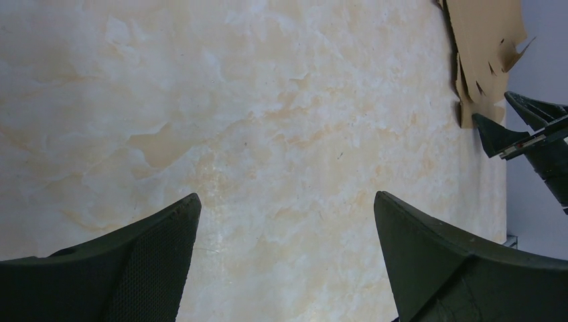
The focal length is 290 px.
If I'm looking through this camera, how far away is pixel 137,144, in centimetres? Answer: 19.6 centimeters or so.
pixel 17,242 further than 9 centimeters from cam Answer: Yes
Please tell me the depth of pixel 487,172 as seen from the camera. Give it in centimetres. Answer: Close to 60.9 centimeters.
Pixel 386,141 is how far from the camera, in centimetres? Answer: Maybe 37.8 centimeters.
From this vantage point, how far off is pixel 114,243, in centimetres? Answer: Depth: 8.0 centimeters.
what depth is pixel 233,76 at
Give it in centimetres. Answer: The depth is 24.0 centimeters.
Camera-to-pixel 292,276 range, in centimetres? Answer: The camera is 28.2 centimeters from pixel 292,276.
